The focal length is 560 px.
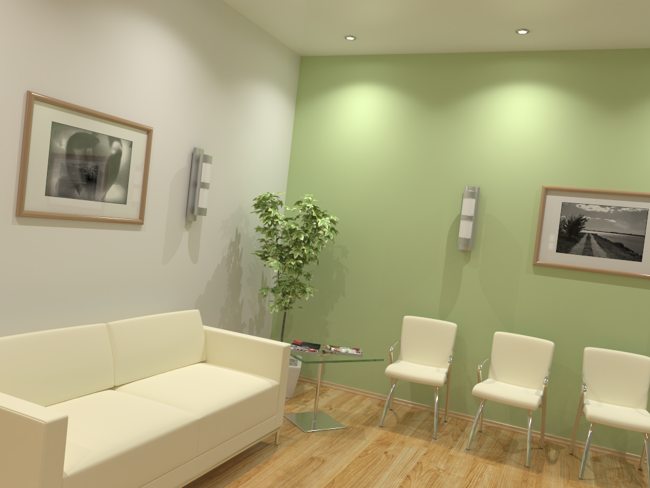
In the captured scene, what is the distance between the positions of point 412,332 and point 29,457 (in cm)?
353

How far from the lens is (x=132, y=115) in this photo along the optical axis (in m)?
3.84

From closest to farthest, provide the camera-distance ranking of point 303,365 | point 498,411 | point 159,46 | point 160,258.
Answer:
point 159,46 < point 160,258 < point 498,411 < point 303,365

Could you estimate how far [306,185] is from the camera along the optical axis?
584 cm

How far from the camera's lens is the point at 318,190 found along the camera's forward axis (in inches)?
228

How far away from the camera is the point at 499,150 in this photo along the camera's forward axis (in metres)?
5.06

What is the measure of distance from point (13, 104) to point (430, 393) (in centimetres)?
410

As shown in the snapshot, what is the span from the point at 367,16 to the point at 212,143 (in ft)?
5.38

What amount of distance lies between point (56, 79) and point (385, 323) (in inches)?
139

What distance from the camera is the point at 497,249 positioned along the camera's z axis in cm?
505

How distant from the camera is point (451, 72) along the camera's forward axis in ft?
17.2

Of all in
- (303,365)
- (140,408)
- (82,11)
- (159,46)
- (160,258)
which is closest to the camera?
(140,408)

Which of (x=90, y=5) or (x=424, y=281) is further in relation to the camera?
(x=424, y=281)

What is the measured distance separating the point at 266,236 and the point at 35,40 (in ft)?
7.99

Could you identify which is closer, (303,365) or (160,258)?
(160,258)

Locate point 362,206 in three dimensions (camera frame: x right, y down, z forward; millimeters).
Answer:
(375, -368, 5584)

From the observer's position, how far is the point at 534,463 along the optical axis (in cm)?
429

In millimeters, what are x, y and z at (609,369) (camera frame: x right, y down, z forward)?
(2276, 1002, 4500)

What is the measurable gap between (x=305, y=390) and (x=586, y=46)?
156 inches

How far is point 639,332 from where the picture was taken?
4.59 m

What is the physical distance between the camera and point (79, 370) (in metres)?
3.15

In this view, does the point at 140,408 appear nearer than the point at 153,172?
Yes

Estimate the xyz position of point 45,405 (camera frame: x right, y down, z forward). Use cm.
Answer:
(-146, 84, 295)
